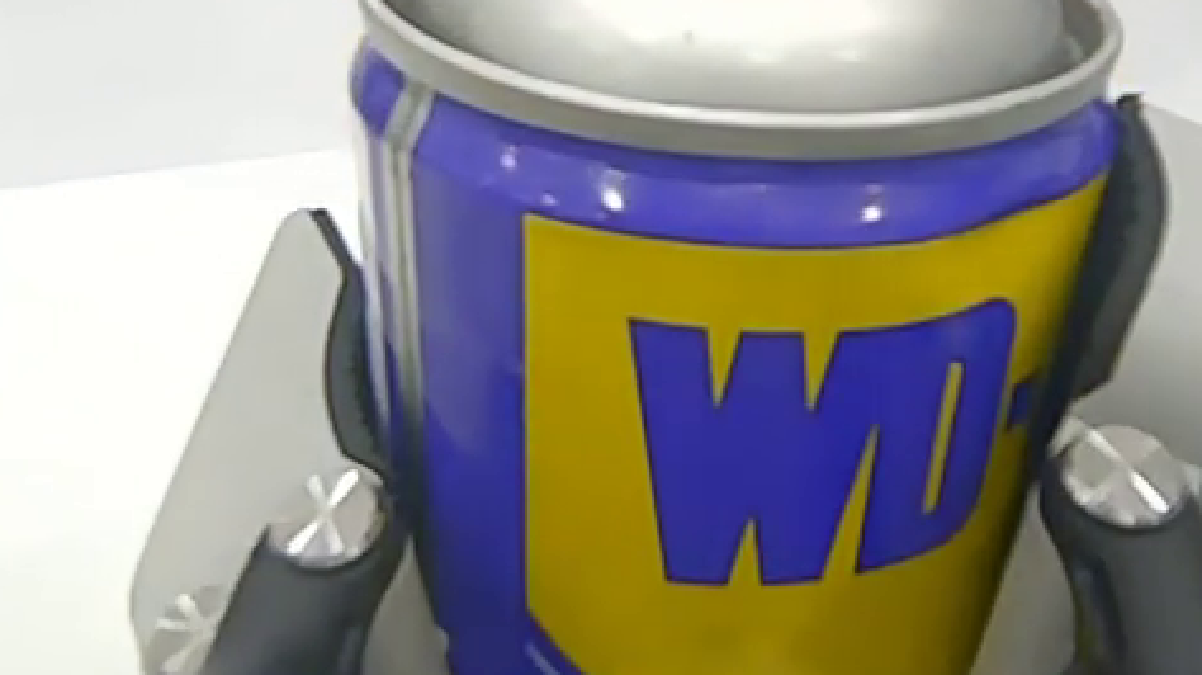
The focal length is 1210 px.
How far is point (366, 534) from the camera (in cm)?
8.2
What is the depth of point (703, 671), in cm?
9.0
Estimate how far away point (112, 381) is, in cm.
27.9
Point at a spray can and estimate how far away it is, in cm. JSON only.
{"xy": [734, 125], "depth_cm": 7.6}
